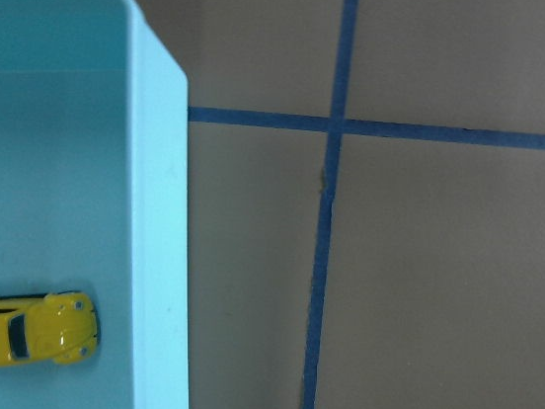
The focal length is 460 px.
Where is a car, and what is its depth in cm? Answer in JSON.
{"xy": [40, 327], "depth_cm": 30.7}
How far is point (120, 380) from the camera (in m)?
0.333
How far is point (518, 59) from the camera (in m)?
0.306
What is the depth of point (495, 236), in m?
0.313
